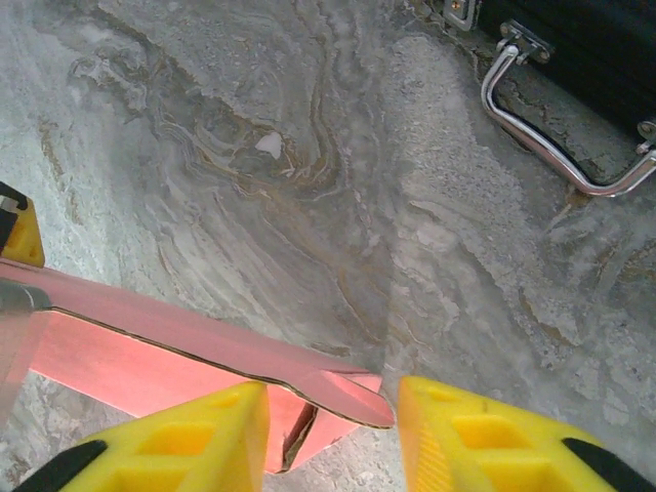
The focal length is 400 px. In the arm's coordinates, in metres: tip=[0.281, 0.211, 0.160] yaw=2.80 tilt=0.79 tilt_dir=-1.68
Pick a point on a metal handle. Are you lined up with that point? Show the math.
Metal handle: at (525, 132)
Spot straight below the gripper: (392, 386)
Offset right in the image ≈ 0.089 m
Offset up in the image ≈ 0.140 m
Image right, in the arm's axes = (cos(yaw), sin(yaw)) = (cos(2.80), sin(2.80)) = (-0.942, 0.335)
Image up, in the arm's axes = (-sin(yaw), cos(yaw)) = (-0.335, -0.942)
Move = offset right × image right + offset up × image up = 0.089 × (-0.942, 0.335) + 0.140 × (-0.335, -0.942) = (-0.131, -0.102) m
Goal = tip + move = (0.281, 0.211) + (-0.131, -0.102) = (0.150, 0.109) m
Length of the move = √((-0.131)² + (-0.102)²) = 0.166 m
Lined up (within 0.02 m)? 0.166 ≥ 0.02, so no
